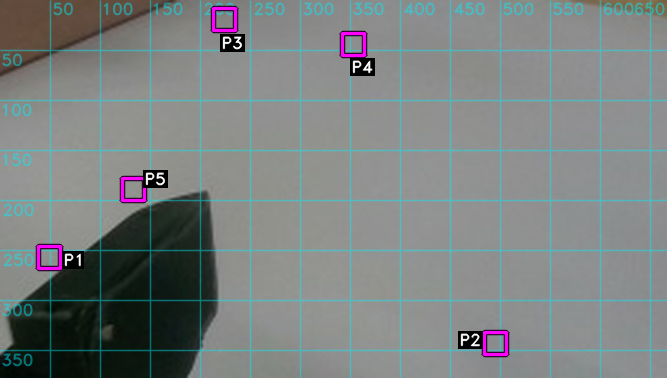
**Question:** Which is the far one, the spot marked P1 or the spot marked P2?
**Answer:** The spot marked P1.

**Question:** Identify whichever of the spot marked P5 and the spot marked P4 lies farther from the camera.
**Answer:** The spot marked P4.

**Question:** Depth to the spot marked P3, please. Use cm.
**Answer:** 46 cm.

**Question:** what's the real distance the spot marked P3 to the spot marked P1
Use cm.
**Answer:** 27 cm.

